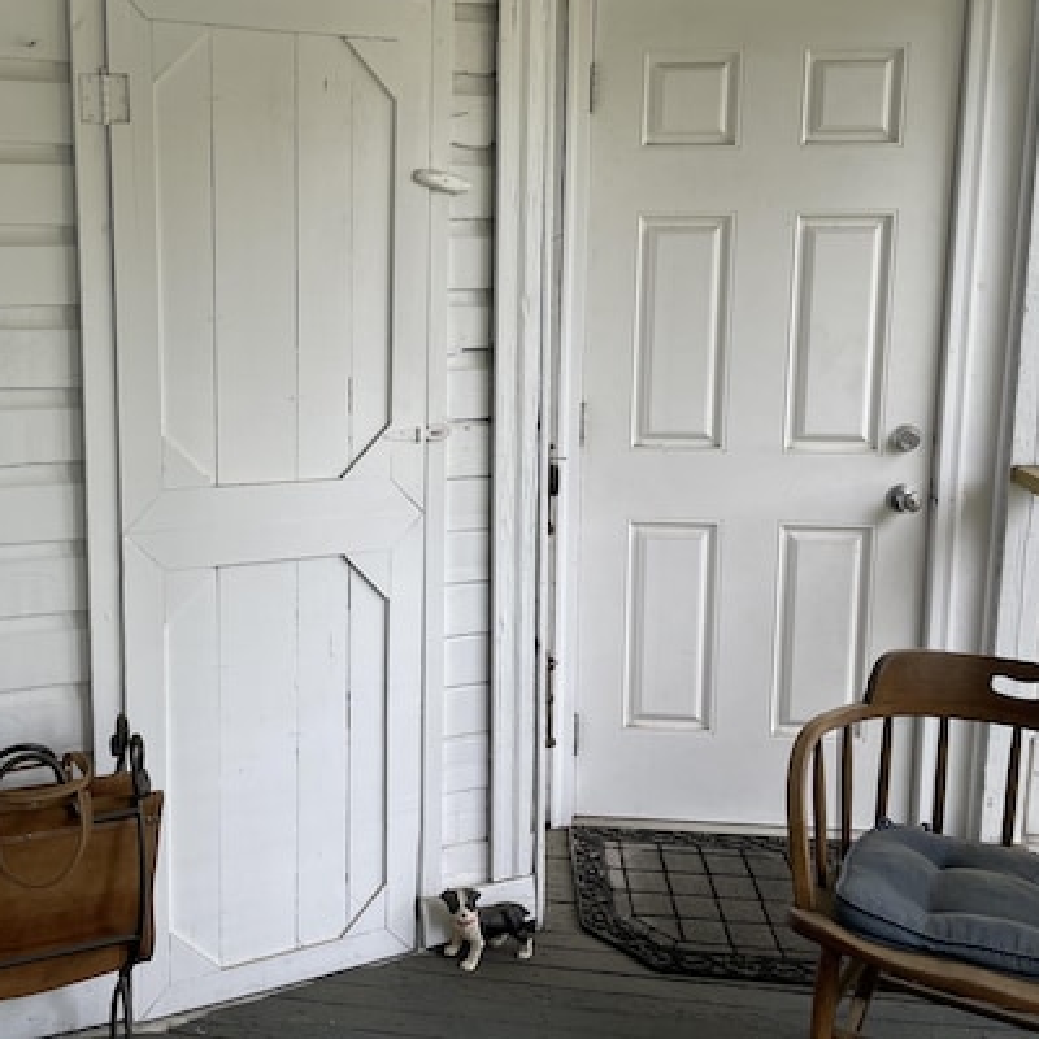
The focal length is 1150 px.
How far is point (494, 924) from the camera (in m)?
2.33
